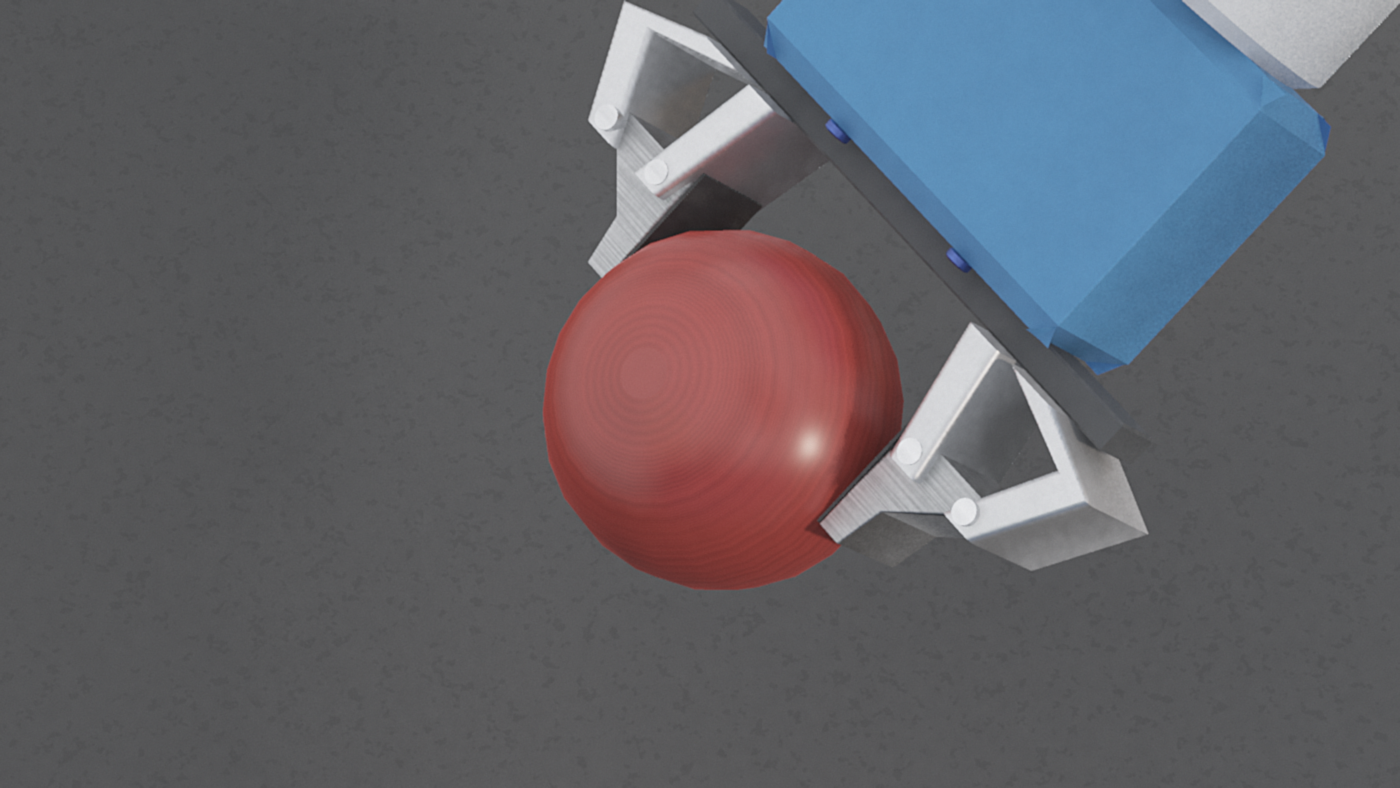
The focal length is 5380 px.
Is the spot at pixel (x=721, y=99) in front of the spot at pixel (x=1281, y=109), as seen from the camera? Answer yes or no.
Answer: No.
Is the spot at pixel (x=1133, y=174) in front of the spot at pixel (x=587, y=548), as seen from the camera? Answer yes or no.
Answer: Yes.
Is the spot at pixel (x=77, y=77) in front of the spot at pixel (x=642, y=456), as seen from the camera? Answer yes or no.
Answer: No.
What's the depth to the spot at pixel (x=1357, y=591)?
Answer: About 1019 millimetres.
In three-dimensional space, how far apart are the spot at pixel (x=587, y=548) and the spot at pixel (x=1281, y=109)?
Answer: About 200 millimetres.
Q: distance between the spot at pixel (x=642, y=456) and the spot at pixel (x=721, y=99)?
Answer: About 211 millimetres.
